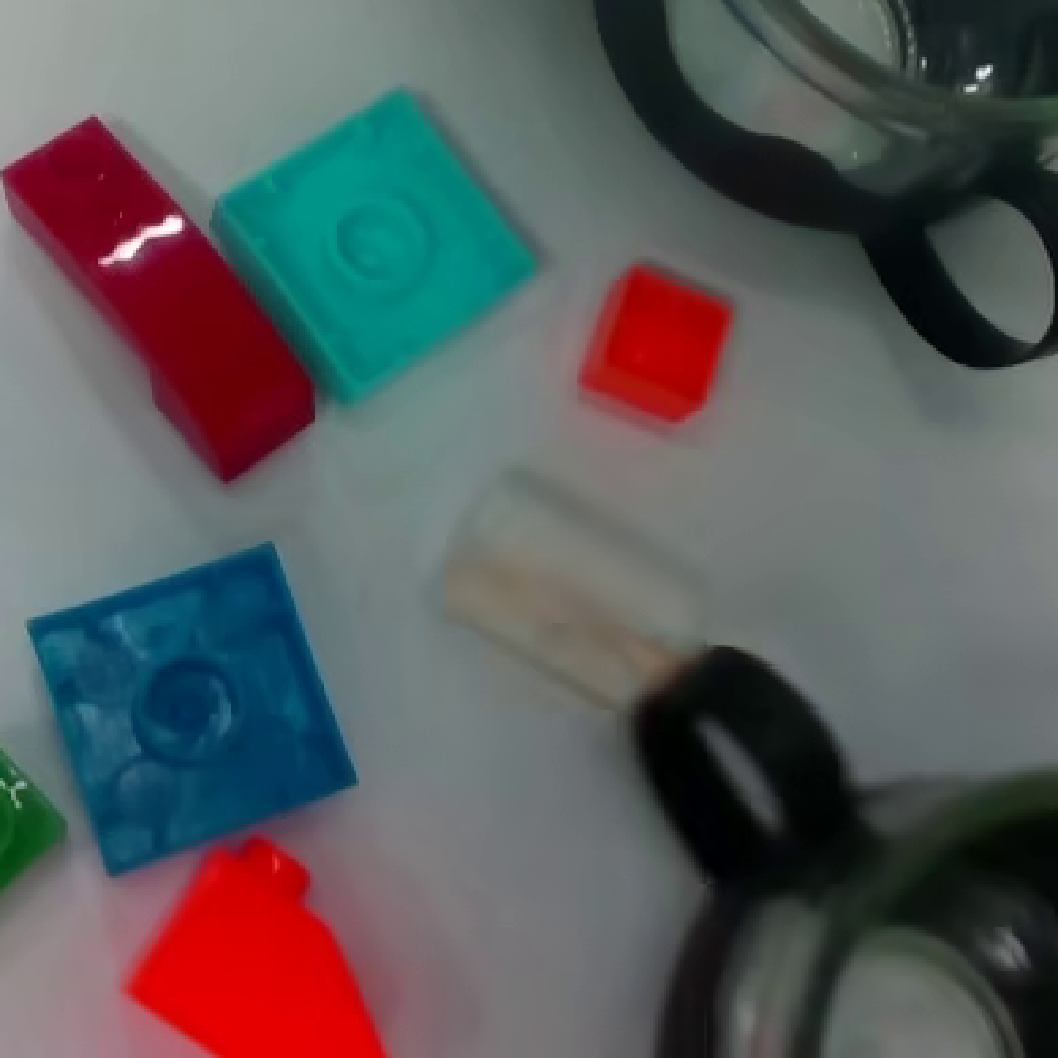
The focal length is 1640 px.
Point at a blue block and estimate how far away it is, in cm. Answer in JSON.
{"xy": [186, 689], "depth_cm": 20.1}
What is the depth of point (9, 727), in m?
0.203
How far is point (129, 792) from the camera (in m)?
0.197
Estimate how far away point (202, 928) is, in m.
0.191
